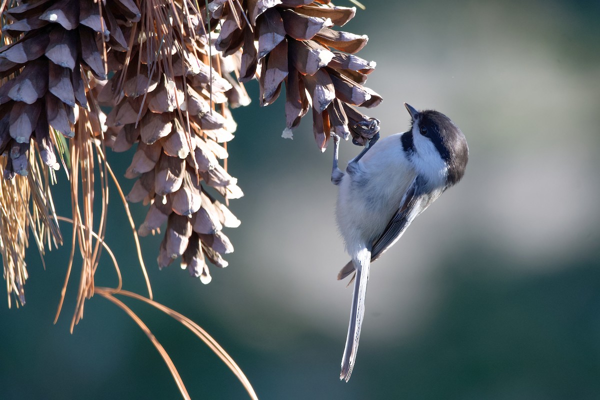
The black-capped chickadee lies at roughly 358 millimetres from the camera.
The length of the black-capped chickadee is about 123 millimetres.
